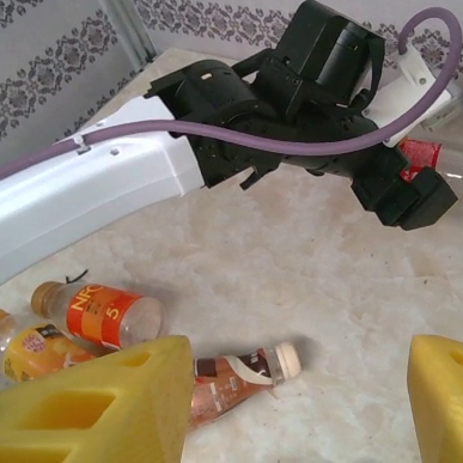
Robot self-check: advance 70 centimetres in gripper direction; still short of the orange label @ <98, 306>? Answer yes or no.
no
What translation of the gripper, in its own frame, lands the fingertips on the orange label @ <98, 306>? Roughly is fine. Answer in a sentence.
Move the gripper 20 centimetres to the left, 25 centimetres down and 30 centimetres forward.
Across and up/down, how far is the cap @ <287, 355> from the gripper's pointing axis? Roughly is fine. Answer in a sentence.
The in-plane displacement from the gripper axis to the cap @ <287, 355> amounts to 1 centimetre to the left and 26 centimetres down.
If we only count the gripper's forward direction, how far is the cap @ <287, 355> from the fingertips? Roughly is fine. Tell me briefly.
Around 25 centimetres forward.
